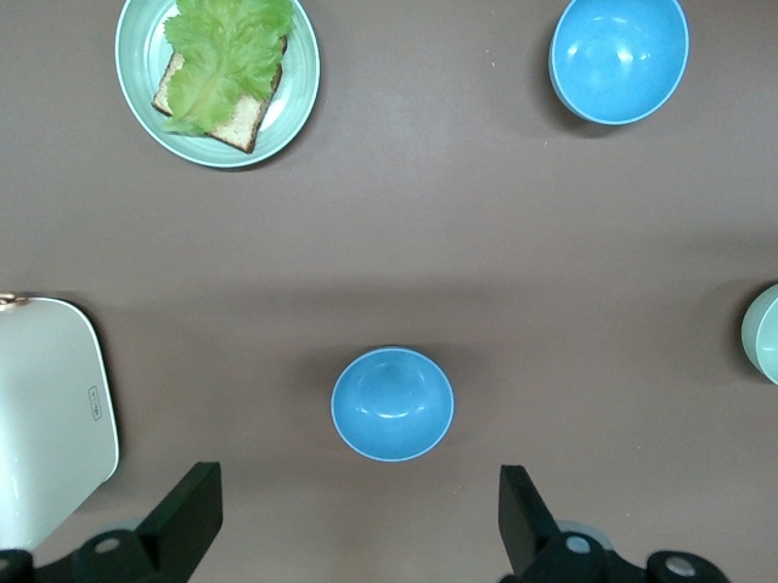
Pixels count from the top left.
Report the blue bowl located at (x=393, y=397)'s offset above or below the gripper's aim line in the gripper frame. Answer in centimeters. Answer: 9.2 cm down.
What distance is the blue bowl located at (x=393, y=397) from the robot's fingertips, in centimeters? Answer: Roughly 40.0 cm.
